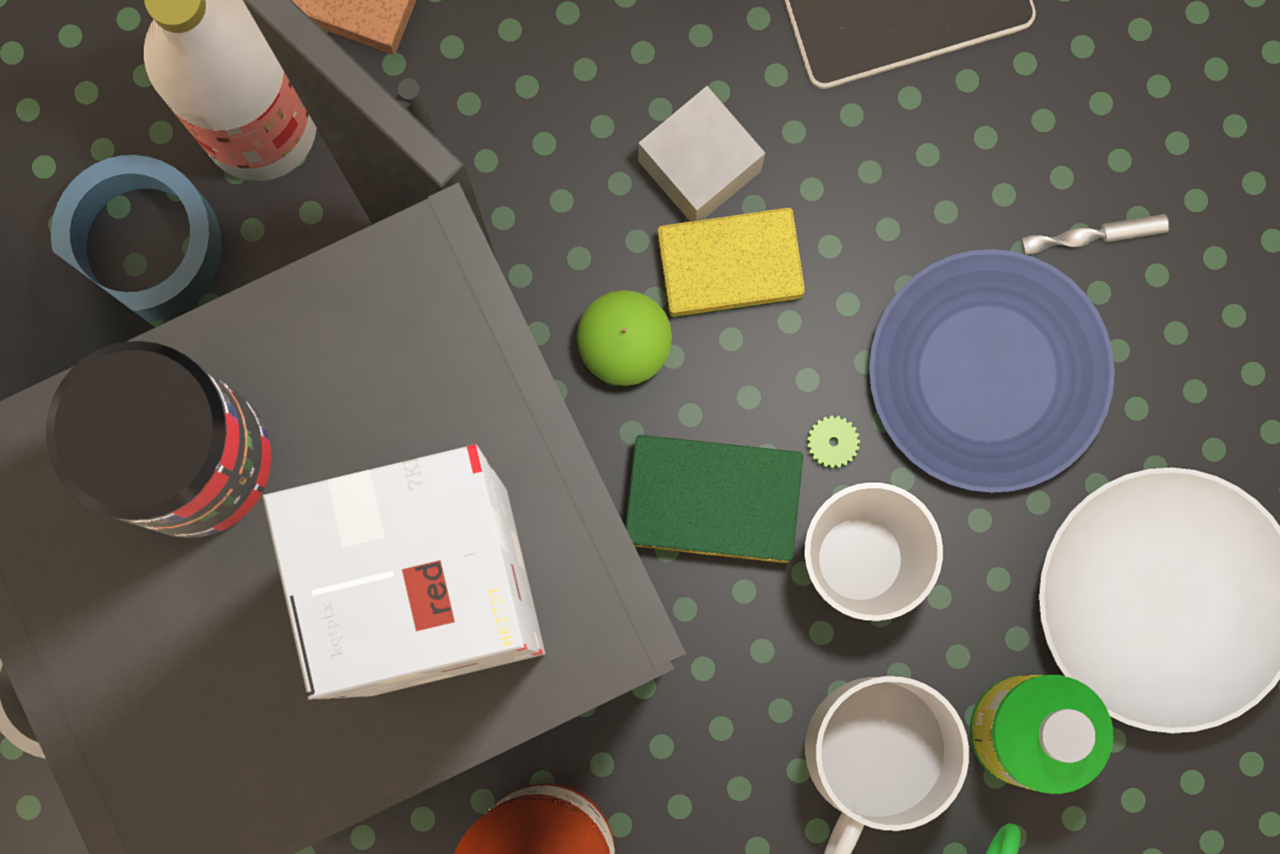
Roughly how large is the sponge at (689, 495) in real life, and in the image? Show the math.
Actual size ~ 10.6 cm
Opposite edges: (630, 489), (797, 507)
Size in pixels = sqrt((797 - 630)**2 + (507 - 489)**2) = 168 px
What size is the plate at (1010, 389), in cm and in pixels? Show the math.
Actual size ~ 15.6 cm
Opposite edges: (905, 284), (1078, 457)
Size in pixels = sqrt((1078 - 905)**2 + (457 - 284)**2) = 245 px
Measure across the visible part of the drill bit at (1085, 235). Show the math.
Actual size ~ 9.5 cm
Opposite edges: (1023, 246), (1168, 222)
Size in pixels = sqrt((1168 - 1023)**2 + (246 - 222)**2) = 147 px
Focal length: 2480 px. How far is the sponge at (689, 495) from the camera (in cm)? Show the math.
Depth = focal length * actual size / size in pixels = 2480 * 10.6 / 168 = 156.5 cm
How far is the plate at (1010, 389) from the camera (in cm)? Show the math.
Depth = focal length * actual size / size in pixels = 2480 * 15.6 / 245 = 157.9 cm
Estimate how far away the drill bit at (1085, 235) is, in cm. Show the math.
Depth = focal length * actual size / size in pixels = 2480 * 9.5 / 147 = 160.3 cm
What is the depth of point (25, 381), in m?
1.21
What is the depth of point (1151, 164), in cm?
161.5
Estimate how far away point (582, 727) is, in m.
1.58
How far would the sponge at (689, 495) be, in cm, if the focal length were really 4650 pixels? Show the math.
Depth = focal length * actual size / size in pixels = 4650 * 10.6 / 168 = 293.4 cm
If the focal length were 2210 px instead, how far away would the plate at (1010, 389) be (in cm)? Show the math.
Depth = focal length * actual size / size in pixels = 2210 * 15.6 / 245 = 140.7 cm
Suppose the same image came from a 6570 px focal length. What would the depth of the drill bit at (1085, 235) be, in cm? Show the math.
Depth = focal length * actual size / size in pixels = 6570 * 9.5 / 147 = 424.6 cm
